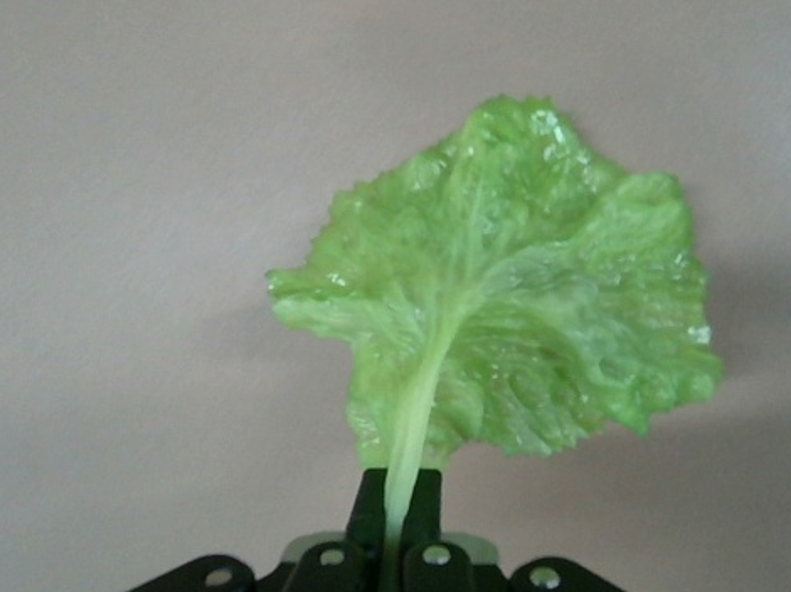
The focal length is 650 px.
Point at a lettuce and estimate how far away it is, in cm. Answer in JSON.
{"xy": [509, 283], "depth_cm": 16.2}
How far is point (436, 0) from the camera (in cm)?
23.3
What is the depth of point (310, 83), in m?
0.238
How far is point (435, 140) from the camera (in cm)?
23.4
